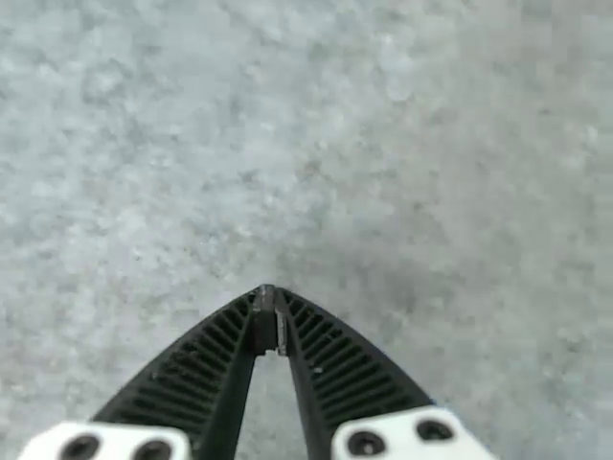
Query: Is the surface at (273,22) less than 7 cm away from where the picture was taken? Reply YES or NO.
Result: NO
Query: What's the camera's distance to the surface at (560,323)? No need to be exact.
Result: 14 cm
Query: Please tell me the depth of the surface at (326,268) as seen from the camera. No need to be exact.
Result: 13 cm
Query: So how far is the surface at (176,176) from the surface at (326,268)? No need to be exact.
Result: 5 cm
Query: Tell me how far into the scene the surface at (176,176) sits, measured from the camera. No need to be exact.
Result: 12 cm
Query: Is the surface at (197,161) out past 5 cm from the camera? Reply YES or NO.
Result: YES
